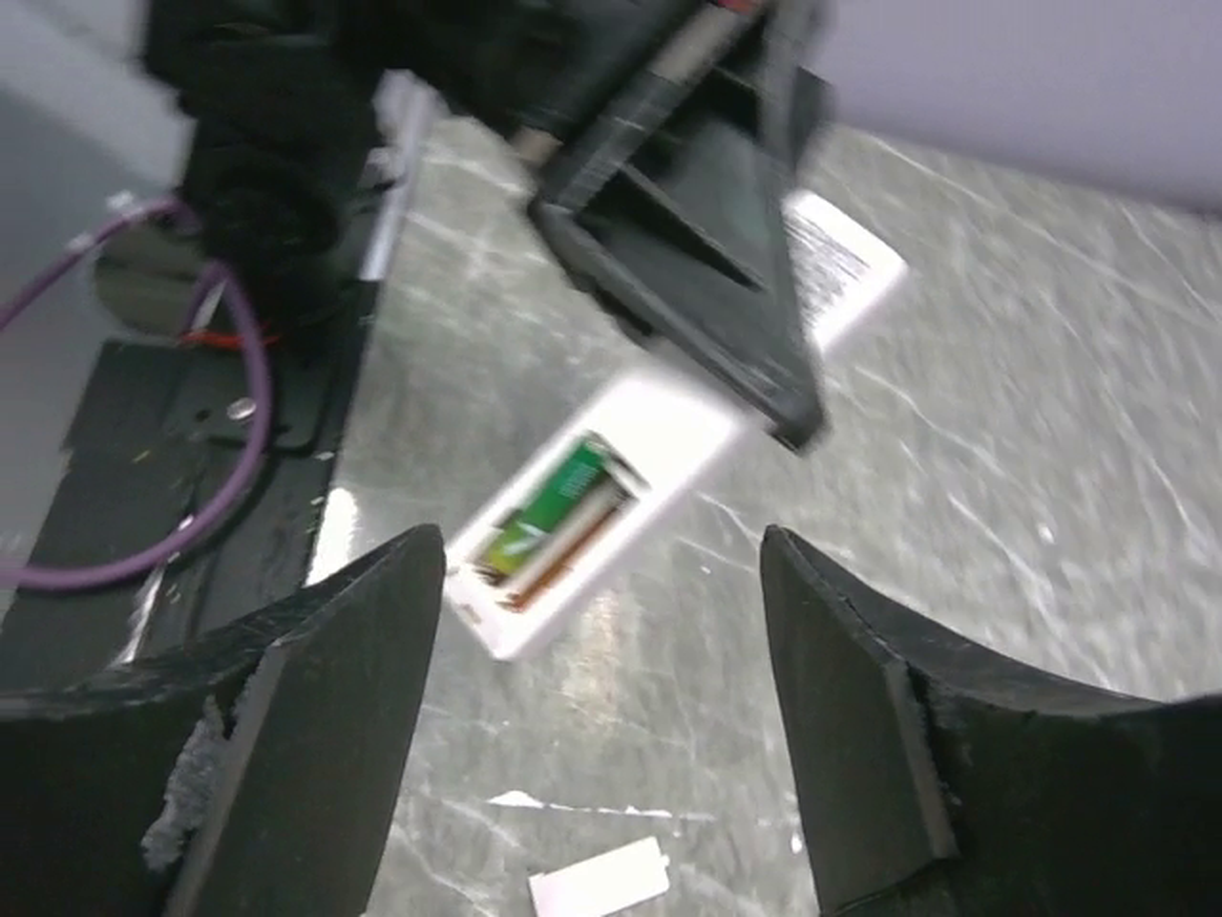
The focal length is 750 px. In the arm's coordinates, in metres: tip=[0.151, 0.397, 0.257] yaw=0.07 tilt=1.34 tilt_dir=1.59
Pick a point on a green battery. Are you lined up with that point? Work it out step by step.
Green battery: at (527, 530)
Where the gripper would land, going straight down: (562, 610)
Error right in the picture ≈ -0.011 m
Error up in the picture ≈ 0.021 m
Picture right, in the arm's axes = (cos(yaw), sin(yaw)) = (cos(0.07), sin(0.07)) = (0.998, 0.070)
Picture up, in the arm's axes = (-sin(yaw), cos(yaw)) = (-0.070, 0.998)
Move = error right · picture right + error up · picture up = -0.011 · (0.998, 0.070) + 0.021 · (-0.070, 0.998) = (-0.012, 0.020) m
New position = tip + move = (0.151, 0.397) + (-0.012, 0.020) = (0.139, 0.417) m
Distance to move = √((-0.012)² + 0.020²) = 0.023 m
Lined up (within 0.02 m)? 0.023 ≥ 0.02, so no
